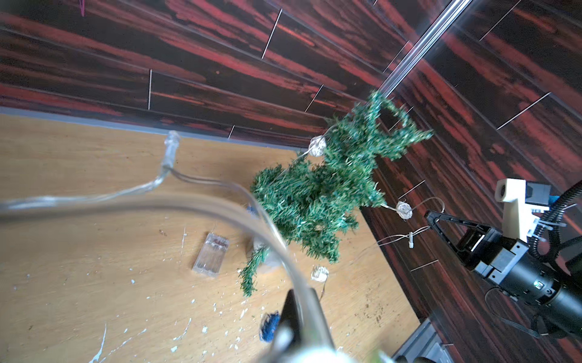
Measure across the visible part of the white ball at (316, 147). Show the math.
Physical span: about 3.3 cm
Edge pixels: (314, 156), (320, 135)
Span in the image = sqrt((320 - 314)^2 + (156 - 135)^2) = 22 px
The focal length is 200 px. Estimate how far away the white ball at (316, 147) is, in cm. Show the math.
Distance = focal length * physical span / span in the image = 200 * 3.3 / 22 = 30.0 cm
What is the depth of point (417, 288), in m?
0.721
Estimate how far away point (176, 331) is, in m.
0.359
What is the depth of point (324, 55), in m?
0.593
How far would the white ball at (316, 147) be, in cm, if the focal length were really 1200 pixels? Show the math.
Distance = focal length * physical span / span in the image = 1200 * 3.3 / 22 = 180.0 cm
